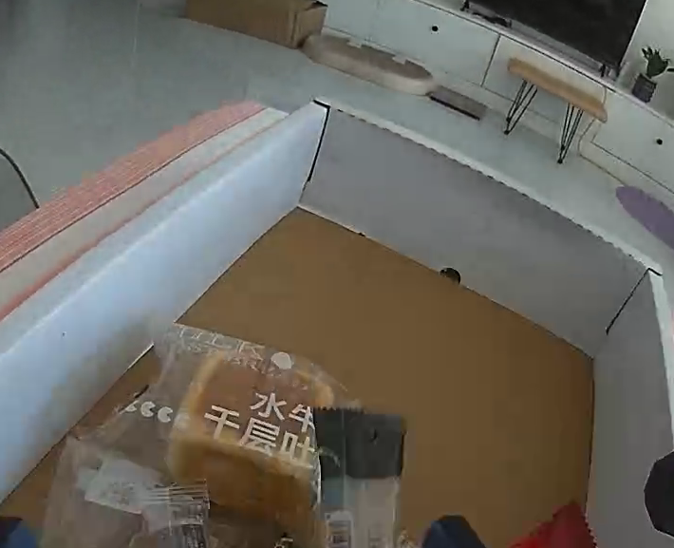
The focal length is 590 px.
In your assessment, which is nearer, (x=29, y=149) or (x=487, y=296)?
(x=487, y=296)

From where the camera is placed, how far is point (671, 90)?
2386 millimetres

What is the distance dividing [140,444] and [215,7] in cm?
274.5

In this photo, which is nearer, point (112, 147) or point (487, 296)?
point (487, 296)

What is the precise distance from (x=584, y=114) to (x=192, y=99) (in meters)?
1.746

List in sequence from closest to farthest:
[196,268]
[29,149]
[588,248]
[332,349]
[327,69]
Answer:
1. [196,268]
2. [332,349]
3. [588,248]
4. [29,149]
5. [327,69]

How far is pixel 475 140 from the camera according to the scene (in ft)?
7.505

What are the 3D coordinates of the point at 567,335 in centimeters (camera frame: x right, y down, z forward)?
(18.9, 4.3, 44.8)

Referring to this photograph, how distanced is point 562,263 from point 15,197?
0.614 metres

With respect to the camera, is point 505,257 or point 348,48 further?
point 348,48

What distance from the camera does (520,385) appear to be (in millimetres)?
387

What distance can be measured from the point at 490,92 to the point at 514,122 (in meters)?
0.178

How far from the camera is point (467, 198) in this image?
0.435 m

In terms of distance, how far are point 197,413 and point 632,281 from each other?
0.347m

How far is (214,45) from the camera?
2.426 metres

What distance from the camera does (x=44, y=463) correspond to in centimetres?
23.0

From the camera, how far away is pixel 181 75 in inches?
80.96

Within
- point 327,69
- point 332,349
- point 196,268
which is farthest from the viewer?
point 327,69

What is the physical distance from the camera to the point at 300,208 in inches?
18.63

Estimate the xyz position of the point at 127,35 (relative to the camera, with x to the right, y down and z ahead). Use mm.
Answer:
(-865, -1088, 2316)

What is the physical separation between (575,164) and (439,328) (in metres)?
2.400

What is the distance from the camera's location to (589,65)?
2528mm

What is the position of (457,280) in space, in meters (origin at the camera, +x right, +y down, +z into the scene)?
(0.096, 0.003, 0.461)
